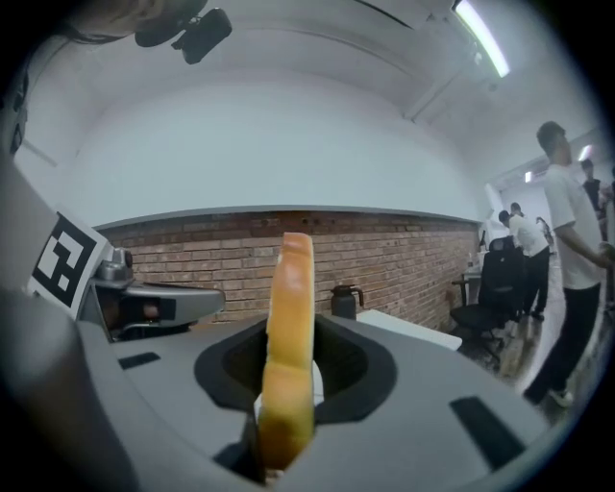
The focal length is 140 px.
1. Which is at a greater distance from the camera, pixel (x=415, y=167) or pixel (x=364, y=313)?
pixel (x=415, y=167)
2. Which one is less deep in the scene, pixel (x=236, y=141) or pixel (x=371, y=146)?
pixel (x=236, y=141)
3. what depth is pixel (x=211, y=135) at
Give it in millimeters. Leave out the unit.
663
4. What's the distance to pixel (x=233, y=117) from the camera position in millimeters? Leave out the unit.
711
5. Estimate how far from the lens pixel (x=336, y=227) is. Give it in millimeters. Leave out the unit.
910
